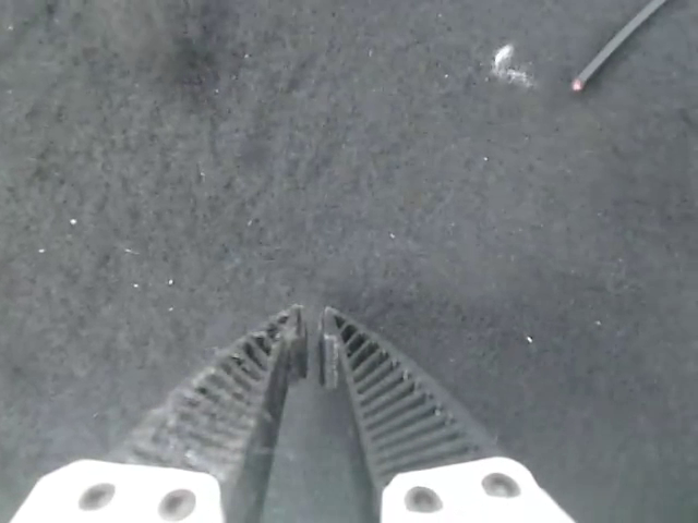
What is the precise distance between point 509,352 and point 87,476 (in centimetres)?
10.2

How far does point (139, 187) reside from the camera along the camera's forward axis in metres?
0.140

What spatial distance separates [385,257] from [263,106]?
55mm

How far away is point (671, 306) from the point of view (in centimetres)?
13.8

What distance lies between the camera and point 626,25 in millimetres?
141

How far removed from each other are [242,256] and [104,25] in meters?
0.077

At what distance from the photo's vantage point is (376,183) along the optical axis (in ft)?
0.459

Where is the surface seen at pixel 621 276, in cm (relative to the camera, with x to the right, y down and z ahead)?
(7.7, 0.6, 13.8)

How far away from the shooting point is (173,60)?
0.141 metres

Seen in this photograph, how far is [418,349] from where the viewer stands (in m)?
0.134

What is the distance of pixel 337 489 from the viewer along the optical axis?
5.17 inches

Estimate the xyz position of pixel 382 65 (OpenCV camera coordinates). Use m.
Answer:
(0.011, -0.054, 0.141)

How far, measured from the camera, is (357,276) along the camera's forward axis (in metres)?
0.137

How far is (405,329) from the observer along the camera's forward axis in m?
0.134

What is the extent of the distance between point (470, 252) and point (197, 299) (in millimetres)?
76

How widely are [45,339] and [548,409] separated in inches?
5.43

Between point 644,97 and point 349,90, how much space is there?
0.083 m

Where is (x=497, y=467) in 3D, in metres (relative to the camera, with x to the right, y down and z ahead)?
(0.024, 0.034, 0.078)
